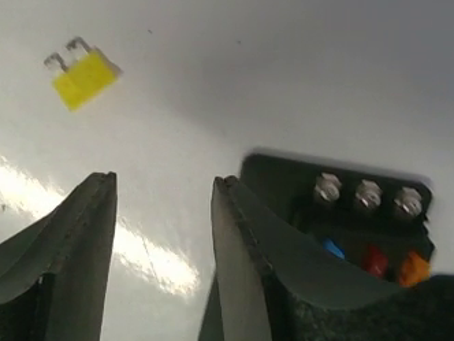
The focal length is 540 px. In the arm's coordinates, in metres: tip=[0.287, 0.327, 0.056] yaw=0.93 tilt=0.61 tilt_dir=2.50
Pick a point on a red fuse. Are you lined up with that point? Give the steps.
Red fuse: at (378, 258)
Where the gripper would land if lowered vertically: (157, 140)
Error right in the picture ≈ 0.074 m
Error up in the picture ≈ -0.035 m
Picture right, in the arm's axes = (cos(yaw), sin(yaw)) = (cos(0.93), sin(0.93)) = (0.598, 0.802)
Picture up, in the arm's axes = (-sin(yaw), cos(yaw)) = (-0.802, 0.598)
Move = error right * picture right + error up * picture up = 0.074 * (0.598, 0.802) + (-0.035) * (-0.802, 0.598) = (0.072, 0.038) m
New position = tip + move = (0.287, 0.327) + (0.072, 0.038) = (0.359, 0.365) m
Distance to move = sqrt(0.072^2 + 0.038^2) = 0.081 m
Lined up (within 0.02 m)? 0.081 >= 0.02, so no
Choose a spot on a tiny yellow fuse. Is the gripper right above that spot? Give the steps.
Tiny yellow fuse: at (82, 80)
Where the gripper would land if lowered vertically: (157, 140)
Error right in the picture ≈ -0.025 m
Error up in the picture ≈ 0.022 m
Picture right, in the arm's axes = (cos(yaw), sin(yaw)) = (cos(0.93), sin(0.93)) = (0.598, 0.802)
Picture up, in the arm's axes = (-sin(yaw), cos(yaw)) = (-0.802, 0.598)
Move = error right * picture right + error up * picture up = -0.025 * (0.598, 0.802) + 0.022 * (-0.802, 0.598) = (-0.033, -0.007) m
New position = tip + move = (0.287, 0.327) + (-0.033, -0.007) = (0.254, 0.320) m
Distance to move = sqrt((-0.033)^2 + (-0.007)^2) = 0.034 m
Lined up (within 0.02 m)? 0.034 >= 0.02, so no
